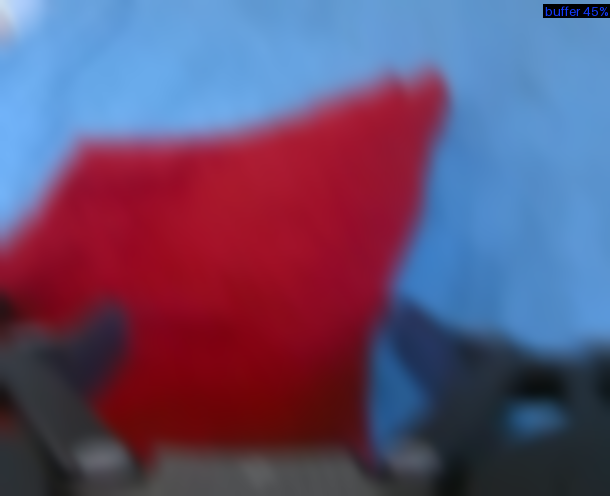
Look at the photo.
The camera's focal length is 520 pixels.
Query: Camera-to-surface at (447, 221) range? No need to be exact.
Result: Approximately 9 inches.
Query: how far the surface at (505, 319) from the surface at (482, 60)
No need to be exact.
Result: Approximately 8 inches.
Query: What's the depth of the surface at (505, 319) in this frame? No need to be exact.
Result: Approximately 8 inches.
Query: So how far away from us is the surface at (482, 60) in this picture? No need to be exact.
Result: Approximately 12 inches.
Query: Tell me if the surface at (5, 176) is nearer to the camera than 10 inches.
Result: No.
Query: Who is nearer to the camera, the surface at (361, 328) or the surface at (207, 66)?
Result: The surface at (361, 328).
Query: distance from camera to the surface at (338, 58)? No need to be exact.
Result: Approximately 15 inches.
